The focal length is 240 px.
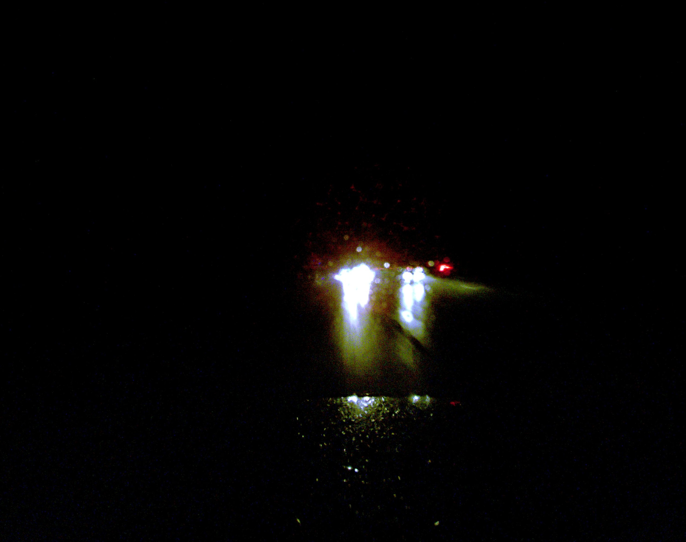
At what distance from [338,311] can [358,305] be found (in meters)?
1.74

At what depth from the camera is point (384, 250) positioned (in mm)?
2801

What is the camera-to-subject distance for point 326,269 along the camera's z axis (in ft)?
216

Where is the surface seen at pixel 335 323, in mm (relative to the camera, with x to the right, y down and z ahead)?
(-257, 1559, 7496)

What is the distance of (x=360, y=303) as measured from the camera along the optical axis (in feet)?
37.6

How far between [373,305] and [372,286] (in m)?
11.6

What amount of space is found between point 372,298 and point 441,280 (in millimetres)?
14229

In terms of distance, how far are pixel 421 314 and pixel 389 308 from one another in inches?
58.6

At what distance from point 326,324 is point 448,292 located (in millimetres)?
11068

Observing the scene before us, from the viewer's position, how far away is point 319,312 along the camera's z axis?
9.44 meters

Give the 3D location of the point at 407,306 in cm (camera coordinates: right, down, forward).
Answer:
(274, 141, 1039)

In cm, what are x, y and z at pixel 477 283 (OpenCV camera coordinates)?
(1025, 77, 1852)

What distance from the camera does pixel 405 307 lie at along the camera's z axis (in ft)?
33.3

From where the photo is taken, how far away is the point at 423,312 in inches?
350

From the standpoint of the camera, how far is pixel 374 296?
1446 cm

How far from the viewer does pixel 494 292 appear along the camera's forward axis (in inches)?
599

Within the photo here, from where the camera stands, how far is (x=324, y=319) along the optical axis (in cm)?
816
